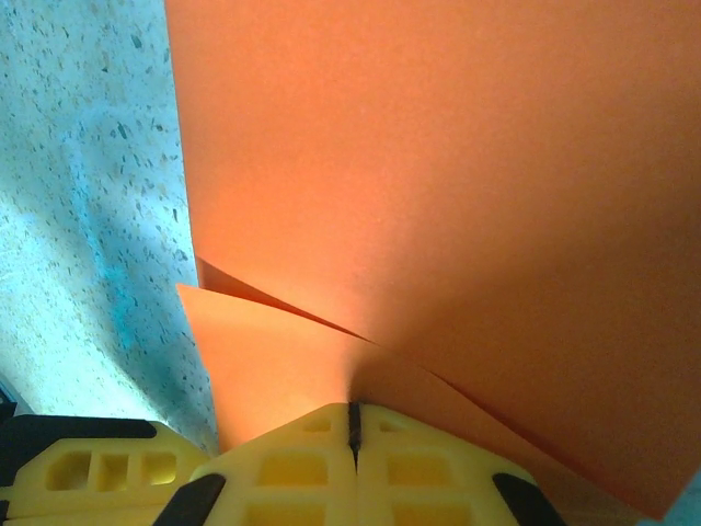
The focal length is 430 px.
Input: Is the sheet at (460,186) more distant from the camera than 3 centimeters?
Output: yes
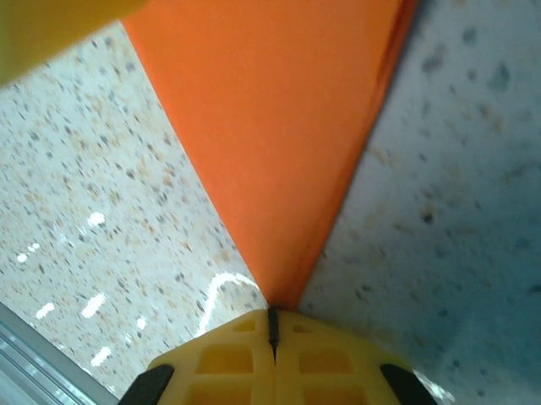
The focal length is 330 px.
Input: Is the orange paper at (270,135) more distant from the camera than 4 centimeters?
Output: yes
